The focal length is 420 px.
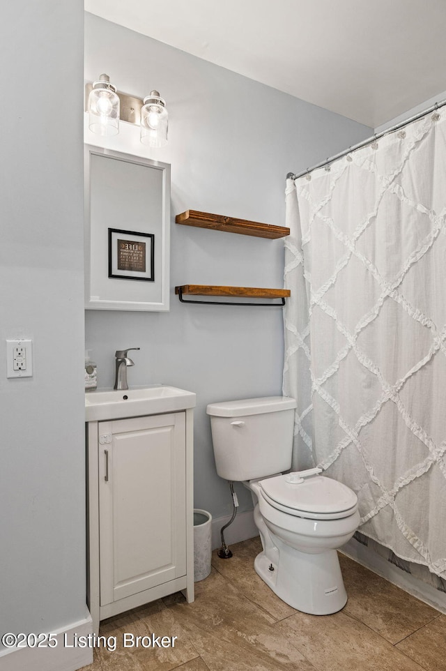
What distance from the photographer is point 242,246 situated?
2332mm

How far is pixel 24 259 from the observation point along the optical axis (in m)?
1.34

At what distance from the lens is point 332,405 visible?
214 cm

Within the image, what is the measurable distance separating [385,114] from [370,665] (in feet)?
9.42

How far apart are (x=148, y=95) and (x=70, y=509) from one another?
182 cm

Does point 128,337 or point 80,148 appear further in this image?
point 128,337

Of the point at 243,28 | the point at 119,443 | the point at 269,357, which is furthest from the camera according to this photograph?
the point at 269,357

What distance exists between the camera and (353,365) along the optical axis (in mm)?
2018

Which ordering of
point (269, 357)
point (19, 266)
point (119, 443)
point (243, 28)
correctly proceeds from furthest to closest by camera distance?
point (269, 357)
point (243, 28)
point (119, 443)
point (19, 266)

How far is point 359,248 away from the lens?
1995 mm

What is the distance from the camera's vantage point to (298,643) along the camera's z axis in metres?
1.55

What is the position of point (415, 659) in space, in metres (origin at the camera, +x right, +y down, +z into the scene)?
(0.68, 1.13, 1.48)

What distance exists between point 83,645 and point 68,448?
68 cm

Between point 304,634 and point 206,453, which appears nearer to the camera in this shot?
point 304,634

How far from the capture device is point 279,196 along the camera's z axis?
2.46 metres

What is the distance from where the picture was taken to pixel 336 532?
5.38 feet

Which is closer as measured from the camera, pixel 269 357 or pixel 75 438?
pixel 75 438

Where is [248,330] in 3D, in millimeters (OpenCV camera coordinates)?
(143, -25, 2367)

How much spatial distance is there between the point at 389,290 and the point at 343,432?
2.38ft

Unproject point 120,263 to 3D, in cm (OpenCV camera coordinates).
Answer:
(-46, -32, 189)

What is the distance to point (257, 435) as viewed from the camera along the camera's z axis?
212 centimetres

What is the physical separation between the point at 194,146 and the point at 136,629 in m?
2.16

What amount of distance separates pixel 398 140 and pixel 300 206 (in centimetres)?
65
